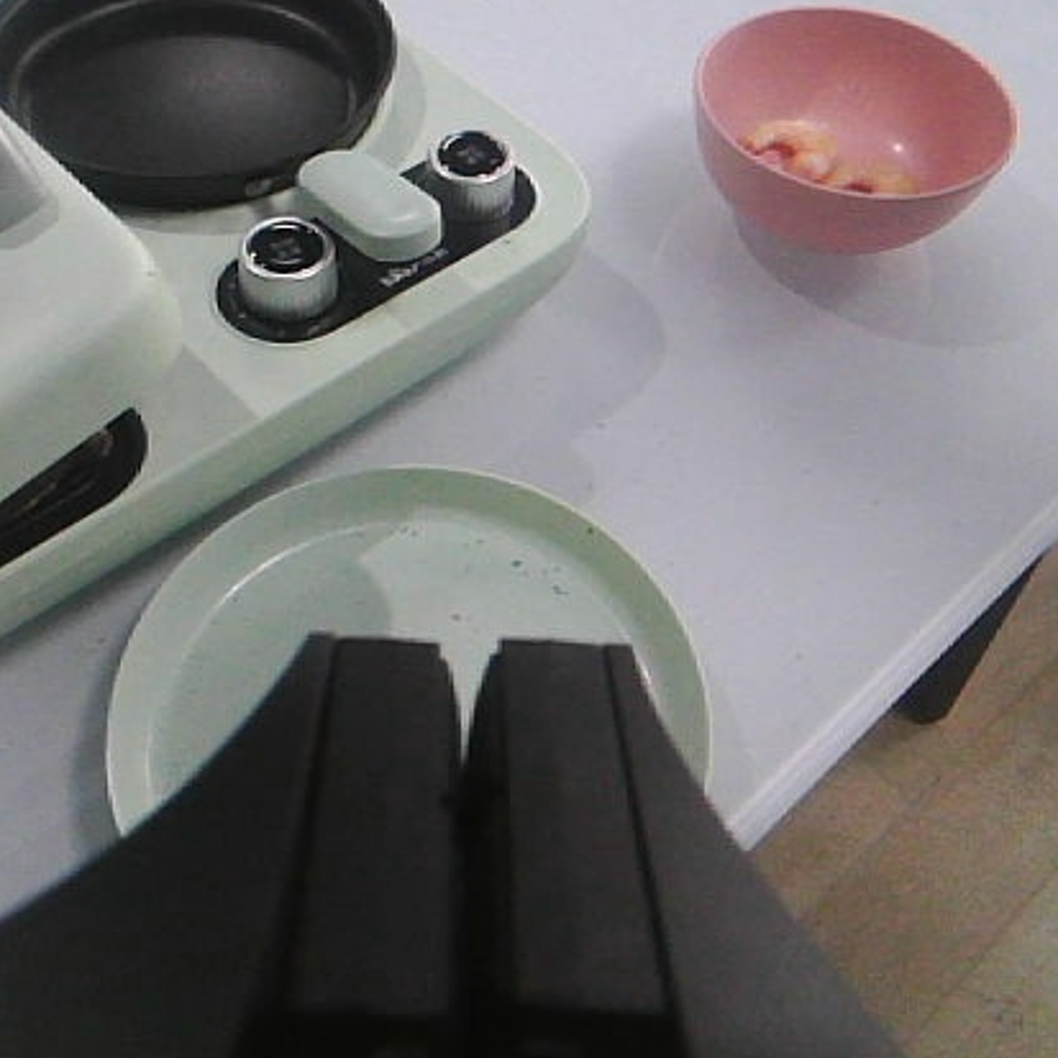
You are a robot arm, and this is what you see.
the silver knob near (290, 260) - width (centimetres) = 3.2
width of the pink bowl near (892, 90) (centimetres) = 13.3
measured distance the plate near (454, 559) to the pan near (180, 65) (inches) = 10.0
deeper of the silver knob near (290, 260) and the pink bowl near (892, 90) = pink bowl
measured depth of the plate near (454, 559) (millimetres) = 441
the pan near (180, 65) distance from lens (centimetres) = 54.0
